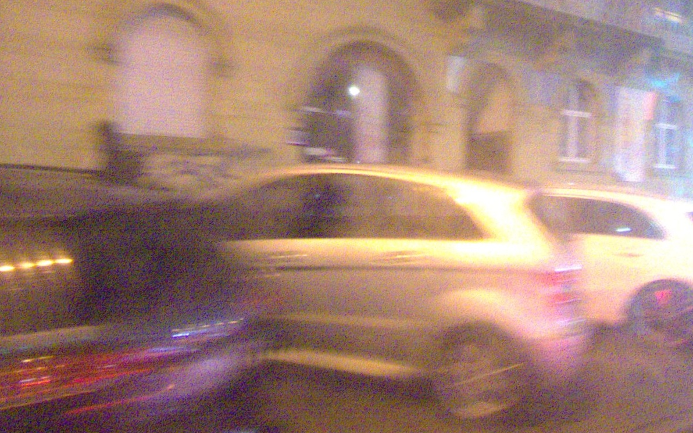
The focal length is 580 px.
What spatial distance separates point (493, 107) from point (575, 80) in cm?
221

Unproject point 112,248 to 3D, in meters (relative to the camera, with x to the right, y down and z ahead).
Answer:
(-0.87, 0.11, 2.18)

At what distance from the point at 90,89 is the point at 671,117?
14.3 m

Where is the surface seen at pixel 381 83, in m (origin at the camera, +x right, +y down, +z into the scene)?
(0.78, -2.88, 12.86)

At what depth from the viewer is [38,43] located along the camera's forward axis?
753cm

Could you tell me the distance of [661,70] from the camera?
1415 centimetres

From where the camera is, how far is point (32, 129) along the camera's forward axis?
7.57 m

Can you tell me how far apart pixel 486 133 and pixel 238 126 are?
615cm

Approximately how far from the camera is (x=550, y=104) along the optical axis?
40.7 feet

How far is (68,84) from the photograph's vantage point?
7.77 m

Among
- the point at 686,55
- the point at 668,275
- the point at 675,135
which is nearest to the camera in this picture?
the point at 668,275

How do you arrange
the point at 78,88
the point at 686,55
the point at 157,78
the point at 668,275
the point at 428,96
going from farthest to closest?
the point at 686,55
the point at 428,96
the point at 157,78
the point at 78,88
the point at 668,275

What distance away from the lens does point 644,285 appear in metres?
5.32

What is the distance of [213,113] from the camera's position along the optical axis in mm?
8900

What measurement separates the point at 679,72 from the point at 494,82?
5979mm

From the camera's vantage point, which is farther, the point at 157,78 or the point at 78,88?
the point at 157,78

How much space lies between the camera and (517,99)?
39.1ft

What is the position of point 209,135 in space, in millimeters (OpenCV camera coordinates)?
(-2112, -1208, 8913)

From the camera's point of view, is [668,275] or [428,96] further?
[428,96]

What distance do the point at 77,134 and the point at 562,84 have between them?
974 centimetres

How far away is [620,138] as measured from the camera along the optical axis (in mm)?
13621

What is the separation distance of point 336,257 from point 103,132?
4285mm
